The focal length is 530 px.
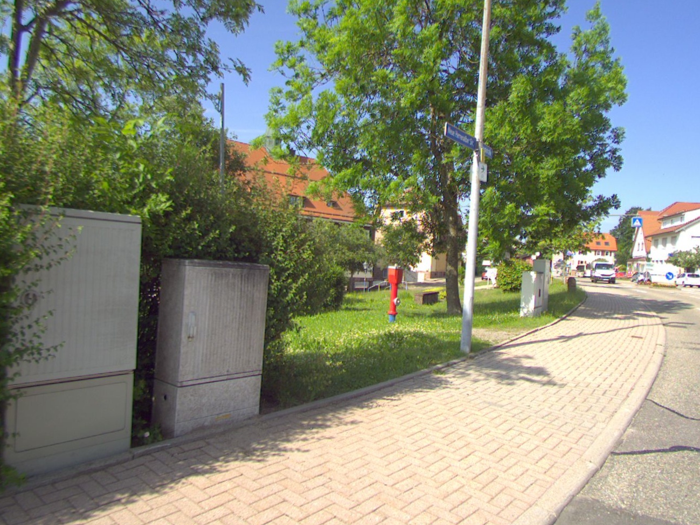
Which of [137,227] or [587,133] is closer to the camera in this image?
[137,227]

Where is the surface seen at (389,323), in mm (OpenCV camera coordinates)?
(840, 1239, 11288)

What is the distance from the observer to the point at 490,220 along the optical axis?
1203cm

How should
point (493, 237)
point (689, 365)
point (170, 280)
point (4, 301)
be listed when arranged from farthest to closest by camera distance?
point (493, 237) → point (689, 365) → point (170, 280) → point (4, 301)

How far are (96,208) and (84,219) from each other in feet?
1.18

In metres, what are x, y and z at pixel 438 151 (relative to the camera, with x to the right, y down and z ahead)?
(2.32, -2.81, 14.13)

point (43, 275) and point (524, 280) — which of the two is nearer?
point (43, 275)

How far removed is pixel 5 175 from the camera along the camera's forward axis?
2966 millimetres

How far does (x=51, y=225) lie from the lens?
295 cm

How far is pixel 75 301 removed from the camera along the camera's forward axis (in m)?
3.15

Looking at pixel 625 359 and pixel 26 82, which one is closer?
pixel 26 82

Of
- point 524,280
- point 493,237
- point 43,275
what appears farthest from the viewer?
point 524,280

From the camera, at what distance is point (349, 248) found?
60182mm

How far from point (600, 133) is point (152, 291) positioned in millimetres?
14473

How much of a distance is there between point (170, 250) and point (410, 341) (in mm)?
5041

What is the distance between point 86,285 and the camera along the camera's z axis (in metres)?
3.20

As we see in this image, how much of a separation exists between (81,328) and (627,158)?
16.5 m

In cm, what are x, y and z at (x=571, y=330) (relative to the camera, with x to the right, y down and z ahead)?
(444, 132, 1084)

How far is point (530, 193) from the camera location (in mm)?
12339

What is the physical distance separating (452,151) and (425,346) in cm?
482

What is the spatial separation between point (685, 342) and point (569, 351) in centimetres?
353

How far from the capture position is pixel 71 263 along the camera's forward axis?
314 cm

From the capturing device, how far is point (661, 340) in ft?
33.2
